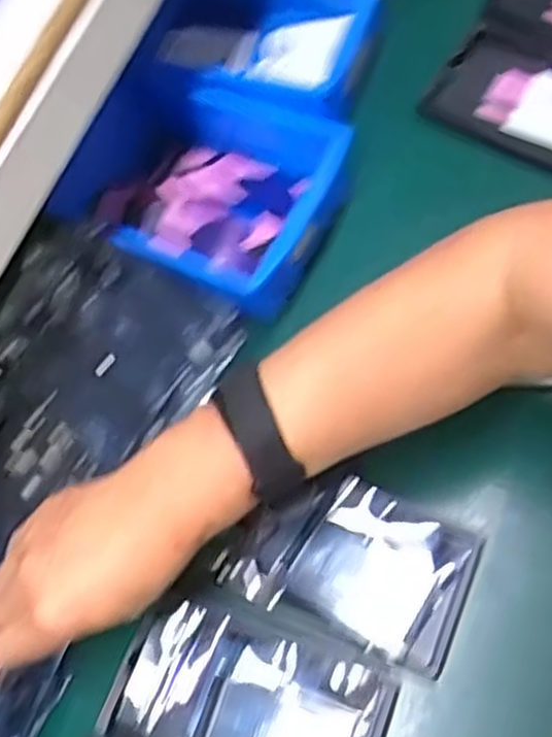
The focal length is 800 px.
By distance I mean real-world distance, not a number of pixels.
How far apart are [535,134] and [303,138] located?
17.4 centimetres

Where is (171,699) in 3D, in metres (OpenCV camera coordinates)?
(-0.062, 0.198, 0.482)

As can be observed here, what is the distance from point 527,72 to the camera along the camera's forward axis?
605 mm

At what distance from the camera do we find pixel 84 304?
557 millimetres

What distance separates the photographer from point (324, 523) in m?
0.50

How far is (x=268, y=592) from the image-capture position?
0.49m

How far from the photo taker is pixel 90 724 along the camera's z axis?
1.587ft

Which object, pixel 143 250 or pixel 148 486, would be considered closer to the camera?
pixel 148 486

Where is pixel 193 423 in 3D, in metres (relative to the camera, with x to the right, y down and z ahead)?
(-0.041, 0.028, 0.409)

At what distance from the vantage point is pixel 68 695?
490mm

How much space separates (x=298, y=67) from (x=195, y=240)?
0.646 ft

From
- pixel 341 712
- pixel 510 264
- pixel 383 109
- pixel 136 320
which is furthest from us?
pixel 383 109

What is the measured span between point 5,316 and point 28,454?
97 mm

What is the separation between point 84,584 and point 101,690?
4.91 inches

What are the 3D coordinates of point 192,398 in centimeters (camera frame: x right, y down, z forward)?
(-5.3, 2.0, 52.1)

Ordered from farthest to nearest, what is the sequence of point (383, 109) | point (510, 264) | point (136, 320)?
point (383, 109), point (136, 320), point (510, 264)

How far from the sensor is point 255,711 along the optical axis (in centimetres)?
46.9

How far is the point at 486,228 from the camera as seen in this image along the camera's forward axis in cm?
39.8

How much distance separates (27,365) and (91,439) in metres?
0.08

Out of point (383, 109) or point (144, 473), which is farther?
point (383, 109)

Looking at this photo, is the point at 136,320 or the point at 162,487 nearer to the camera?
the point at 162,487

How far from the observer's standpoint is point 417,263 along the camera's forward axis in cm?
40.0

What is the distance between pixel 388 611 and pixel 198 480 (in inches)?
6.25
